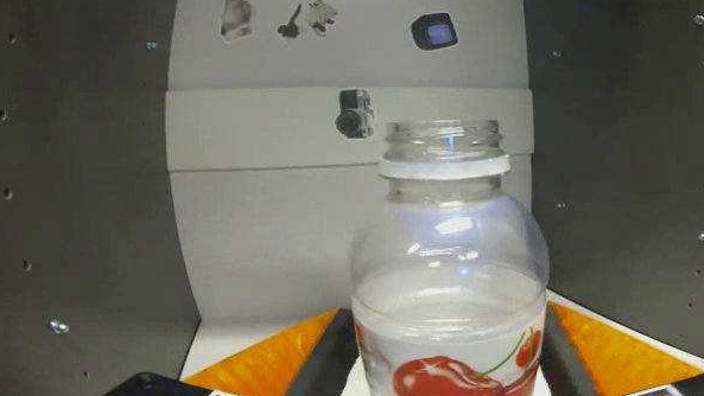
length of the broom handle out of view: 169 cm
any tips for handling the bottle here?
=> grip gently and keep it upright
What's the depth of the bottle at <451, 326> in this frame?
=> The range from the camera to the bottle at <451, 326> is 95 mm.
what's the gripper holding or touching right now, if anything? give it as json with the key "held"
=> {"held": "clear plastic bottle"}
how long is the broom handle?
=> 169 cm
Please identify which of point <173, 52> and point <316, 329> is nearest the camera.
=> Between point <316, 329> and point <173, 52>, the nearer to the camera turns out to be point <316, 329>.
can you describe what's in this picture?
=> a clear, open bottle with cherries on its label sits between orange gripper fingers, in front of a pale backdrop with small picture cutouts and dark panels on either side.
